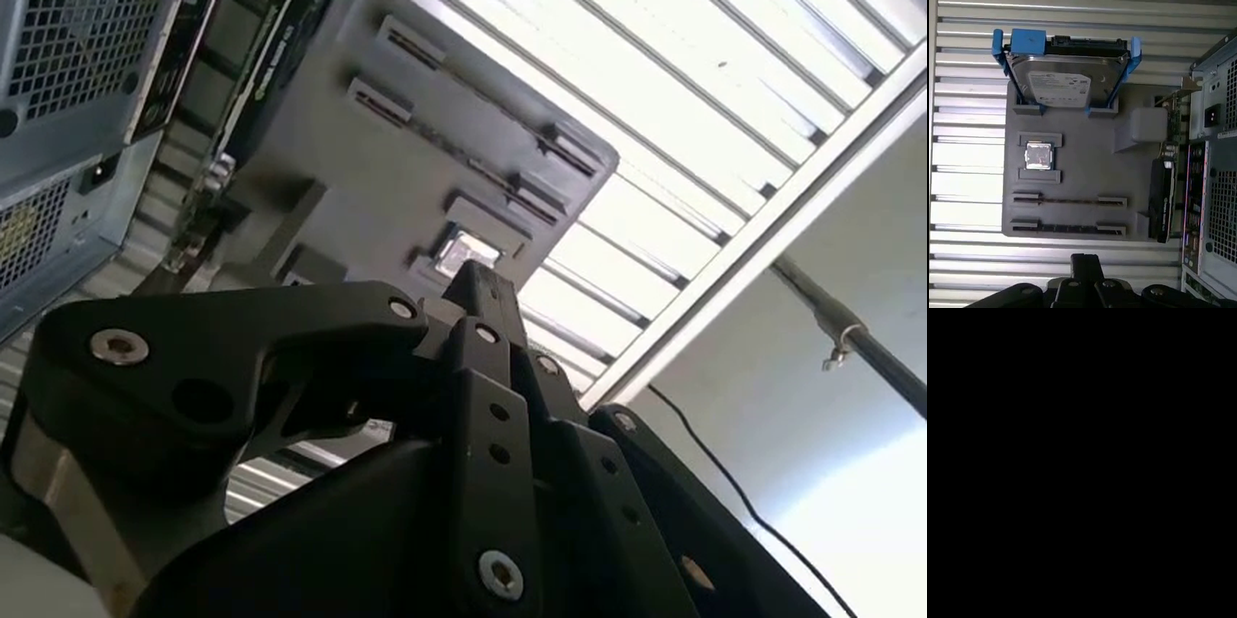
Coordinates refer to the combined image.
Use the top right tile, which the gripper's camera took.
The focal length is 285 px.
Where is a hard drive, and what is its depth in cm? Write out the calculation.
Pixel: (1063, 79)
Opposite edges: (1001, 65), (1127, 74)
Span in the image = √((1127 - 1001)² + (74 - 65)²) = 126 px
Real span ≈ 11.0 cm
Distance from the camera = focal length × real span / span in the image = 285 × 11.0 / 126 = 24.9 cm
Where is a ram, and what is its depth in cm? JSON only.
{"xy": [1068, 228], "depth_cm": 36.9}
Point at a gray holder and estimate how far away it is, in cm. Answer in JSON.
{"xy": [1079, 180], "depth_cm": 36.9}
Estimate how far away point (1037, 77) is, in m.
0.260
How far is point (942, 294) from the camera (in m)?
0.379
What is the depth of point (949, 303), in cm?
38.0
